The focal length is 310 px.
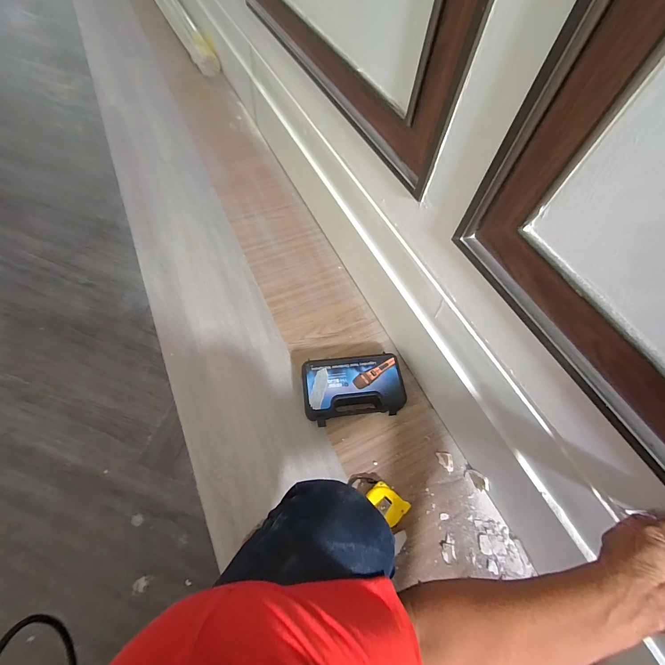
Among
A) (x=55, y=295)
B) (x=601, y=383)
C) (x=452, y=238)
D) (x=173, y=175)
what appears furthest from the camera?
(x=173, y=175)

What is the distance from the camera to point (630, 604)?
1.015 feet

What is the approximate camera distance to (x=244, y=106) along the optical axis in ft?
4.529

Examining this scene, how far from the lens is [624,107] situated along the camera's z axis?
28.9 cm

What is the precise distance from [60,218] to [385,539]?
51.11 inches

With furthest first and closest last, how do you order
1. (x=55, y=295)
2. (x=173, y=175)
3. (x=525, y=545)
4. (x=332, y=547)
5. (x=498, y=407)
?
(x=173, y=175) → (x=55, y=295) → (x=525, y=545) → (x=498, y=407) → (x=332, y=547)

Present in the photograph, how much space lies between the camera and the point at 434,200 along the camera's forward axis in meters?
0.554

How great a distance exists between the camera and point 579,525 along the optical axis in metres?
0.512

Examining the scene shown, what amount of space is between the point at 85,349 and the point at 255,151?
0.910 m

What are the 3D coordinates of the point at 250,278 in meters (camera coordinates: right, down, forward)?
(-0.246, -0.162, 0.946)

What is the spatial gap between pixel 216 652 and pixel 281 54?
1239 mm

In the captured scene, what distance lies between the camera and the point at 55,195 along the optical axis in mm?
1058

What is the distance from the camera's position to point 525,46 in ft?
1.104

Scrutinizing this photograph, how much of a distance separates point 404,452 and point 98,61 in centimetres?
213.9

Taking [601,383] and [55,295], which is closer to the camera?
[601,383]

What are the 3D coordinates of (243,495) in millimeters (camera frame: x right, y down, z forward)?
(-193, 352, 679)

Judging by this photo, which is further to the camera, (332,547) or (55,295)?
(55,295)

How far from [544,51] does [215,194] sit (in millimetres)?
1030

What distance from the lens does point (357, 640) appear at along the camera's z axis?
0.759ft

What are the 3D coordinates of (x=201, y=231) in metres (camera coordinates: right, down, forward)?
(-0.436, -0.338, 1.046)

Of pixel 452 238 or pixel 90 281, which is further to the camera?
pixel 90 281

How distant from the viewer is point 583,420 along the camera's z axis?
437 mm

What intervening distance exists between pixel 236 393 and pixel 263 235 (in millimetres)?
539
